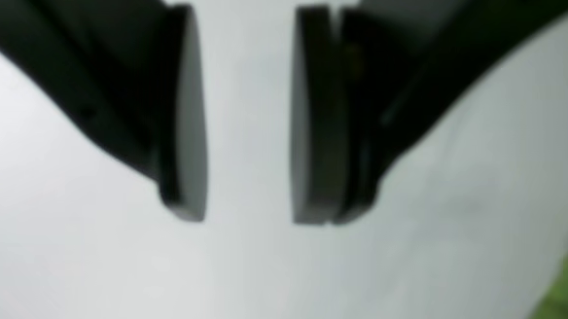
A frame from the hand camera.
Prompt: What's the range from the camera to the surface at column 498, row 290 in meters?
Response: approx. 0.28 m

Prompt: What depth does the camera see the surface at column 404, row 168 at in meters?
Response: approx. 0.26 m

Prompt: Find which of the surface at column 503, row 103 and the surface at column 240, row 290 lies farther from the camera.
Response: the surface at column 240, row 290

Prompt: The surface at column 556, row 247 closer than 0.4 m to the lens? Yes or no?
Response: yes

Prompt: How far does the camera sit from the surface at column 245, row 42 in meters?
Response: approx. 0.25 m

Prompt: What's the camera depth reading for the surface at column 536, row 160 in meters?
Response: approx. 0.26 m

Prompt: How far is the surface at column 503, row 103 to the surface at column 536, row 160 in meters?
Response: approx. 0.03 m

